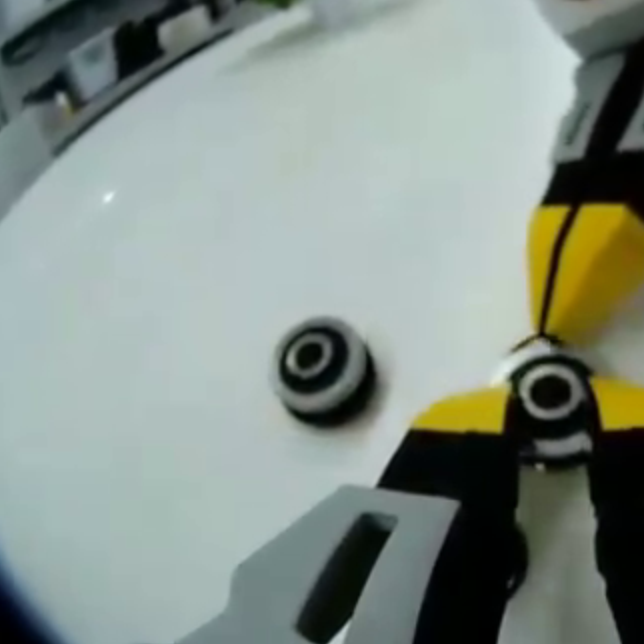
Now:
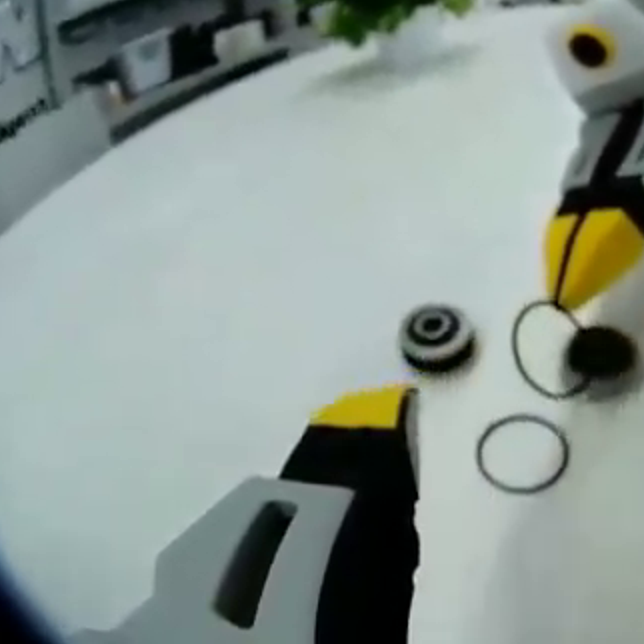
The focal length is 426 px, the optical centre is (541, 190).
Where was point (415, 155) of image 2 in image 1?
[331, 114]
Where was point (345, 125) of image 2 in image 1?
[264, 92]
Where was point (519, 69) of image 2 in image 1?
[461, 8]
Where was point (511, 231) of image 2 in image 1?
[437, 196]
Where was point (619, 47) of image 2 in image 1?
moved
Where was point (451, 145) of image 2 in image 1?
[374, 96]
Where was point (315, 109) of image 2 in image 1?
[238, 81]
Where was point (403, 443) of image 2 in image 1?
on the gripper
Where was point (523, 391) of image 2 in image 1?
hidden
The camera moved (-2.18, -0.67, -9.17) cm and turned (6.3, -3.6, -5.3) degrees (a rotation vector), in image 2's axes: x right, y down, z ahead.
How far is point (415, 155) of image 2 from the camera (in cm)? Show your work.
In image 1: (331, 114)
Lens distortion: too large to triangulate
Depth ≈ 46.2 cm
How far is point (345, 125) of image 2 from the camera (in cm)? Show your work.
In image 1: (264, 92)
Lens distortion: too large to triangulate
Depth ≈ 56.0 cm
